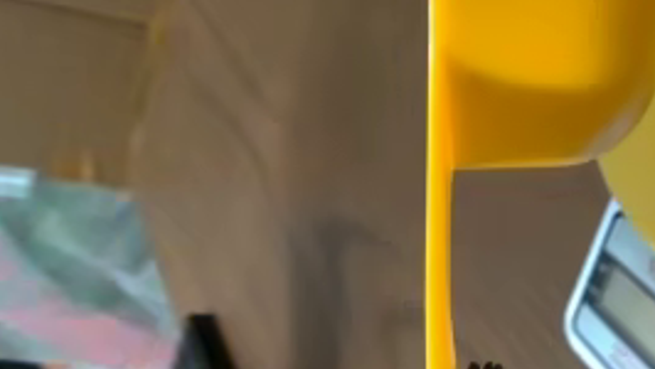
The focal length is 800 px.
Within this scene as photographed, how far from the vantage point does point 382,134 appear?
18.69 inches

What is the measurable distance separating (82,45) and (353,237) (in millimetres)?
546

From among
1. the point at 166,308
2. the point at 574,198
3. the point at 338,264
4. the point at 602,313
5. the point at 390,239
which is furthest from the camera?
the point at 166,308

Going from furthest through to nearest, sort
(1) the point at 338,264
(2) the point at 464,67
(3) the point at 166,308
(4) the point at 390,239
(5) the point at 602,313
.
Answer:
(3) the point at 166,308 → (1) the point at 338,264 → (4) the point at 390,239 → (5) the point at 602,313 → (2) the point at 464,67

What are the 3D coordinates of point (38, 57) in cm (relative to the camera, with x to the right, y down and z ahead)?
(-31.2, -13.9, 91.4)

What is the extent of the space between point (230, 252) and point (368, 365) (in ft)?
0.781

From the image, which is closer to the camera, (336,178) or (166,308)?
(336,178)

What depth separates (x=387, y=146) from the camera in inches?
18.42

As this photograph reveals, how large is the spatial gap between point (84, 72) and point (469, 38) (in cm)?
90.5

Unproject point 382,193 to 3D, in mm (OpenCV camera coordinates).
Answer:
(34, 5, 469)

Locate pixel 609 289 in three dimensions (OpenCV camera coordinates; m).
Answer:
(0.103, 0.038, 0.282)

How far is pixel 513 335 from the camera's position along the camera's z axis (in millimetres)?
355

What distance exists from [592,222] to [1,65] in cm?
75.7

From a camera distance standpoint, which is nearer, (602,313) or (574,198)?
(602,313)

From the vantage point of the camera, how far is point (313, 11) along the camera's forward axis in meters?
0.576

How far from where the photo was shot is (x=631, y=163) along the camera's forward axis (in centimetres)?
20.6

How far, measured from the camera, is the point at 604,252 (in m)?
0.284

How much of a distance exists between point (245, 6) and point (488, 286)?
411 mm

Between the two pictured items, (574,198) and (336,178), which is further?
(336,178)

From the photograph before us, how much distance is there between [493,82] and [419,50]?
365 millimetres

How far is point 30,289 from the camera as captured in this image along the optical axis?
105.9 cm

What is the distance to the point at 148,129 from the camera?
0.939m

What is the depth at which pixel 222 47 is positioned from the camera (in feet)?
2.435
